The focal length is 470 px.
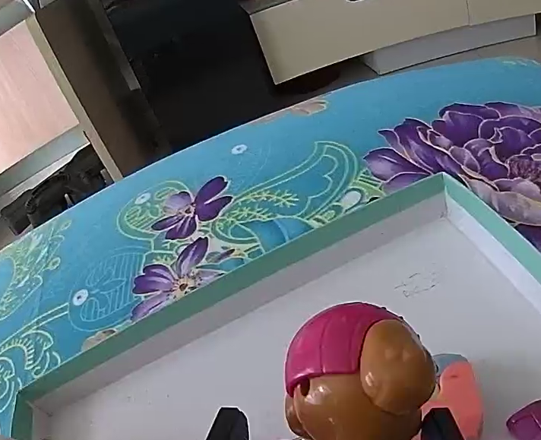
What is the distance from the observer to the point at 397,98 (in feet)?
1.258

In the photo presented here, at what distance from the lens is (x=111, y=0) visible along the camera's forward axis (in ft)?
3.494

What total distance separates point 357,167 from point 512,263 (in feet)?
0.469

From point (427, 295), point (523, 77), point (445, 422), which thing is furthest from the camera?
point (523, 77)

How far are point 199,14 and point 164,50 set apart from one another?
0.133 meters

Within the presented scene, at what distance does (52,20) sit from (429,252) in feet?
3.293

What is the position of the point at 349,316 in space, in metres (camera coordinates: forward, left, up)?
(0.108, -0.019, -0.023)

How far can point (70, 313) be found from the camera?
328 millimetres

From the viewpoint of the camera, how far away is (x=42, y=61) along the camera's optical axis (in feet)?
4.139

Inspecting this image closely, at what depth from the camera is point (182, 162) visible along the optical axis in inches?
16.42

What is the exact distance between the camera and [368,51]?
1322 millimetres

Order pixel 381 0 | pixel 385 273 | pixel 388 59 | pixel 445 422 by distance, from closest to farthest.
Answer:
pixel 445 422
pixel 385 273
pixel 381 0
pixel 388 59

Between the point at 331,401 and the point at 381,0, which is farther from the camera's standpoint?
the point at 381,0

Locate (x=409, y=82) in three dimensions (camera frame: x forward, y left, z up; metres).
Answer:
(0.401, -0.122, 0.129)

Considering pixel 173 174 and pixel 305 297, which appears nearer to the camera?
pixel 305 297

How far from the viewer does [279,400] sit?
0.700 feet

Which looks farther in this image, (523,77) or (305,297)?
(523,77)

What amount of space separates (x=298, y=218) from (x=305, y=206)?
0.011 m

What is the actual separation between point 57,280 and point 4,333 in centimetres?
6.7

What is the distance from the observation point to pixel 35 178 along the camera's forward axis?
1654 millimetres

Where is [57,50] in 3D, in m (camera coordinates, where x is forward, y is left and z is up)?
(0.895, 0.465, 0.381)

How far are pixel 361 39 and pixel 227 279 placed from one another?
1222 mm

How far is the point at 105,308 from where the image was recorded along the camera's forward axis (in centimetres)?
31.7
